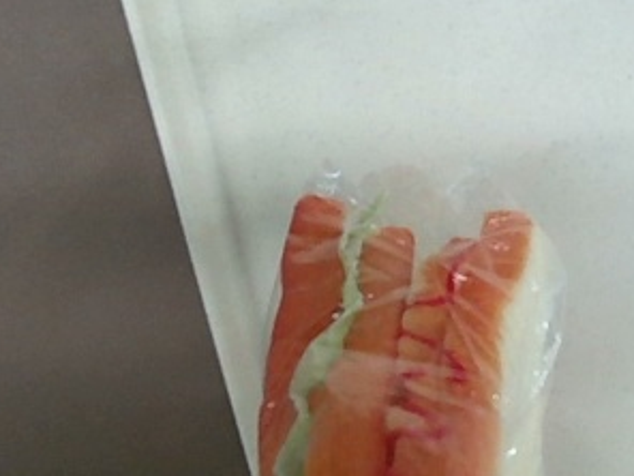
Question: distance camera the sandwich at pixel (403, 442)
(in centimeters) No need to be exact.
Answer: ~12 centimeters.

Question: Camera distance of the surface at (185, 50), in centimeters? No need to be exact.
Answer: ~24 centimeters.

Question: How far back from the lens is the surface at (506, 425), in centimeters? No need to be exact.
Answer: ~13 centimeters.

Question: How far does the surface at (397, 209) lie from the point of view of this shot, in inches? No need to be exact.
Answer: ~9 inches.

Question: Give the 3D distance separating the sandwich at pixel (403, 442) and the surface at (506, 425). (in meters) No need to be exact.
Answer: ~0.02 meters.

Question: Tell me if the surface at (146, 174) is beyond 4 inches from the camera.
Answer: Yes.

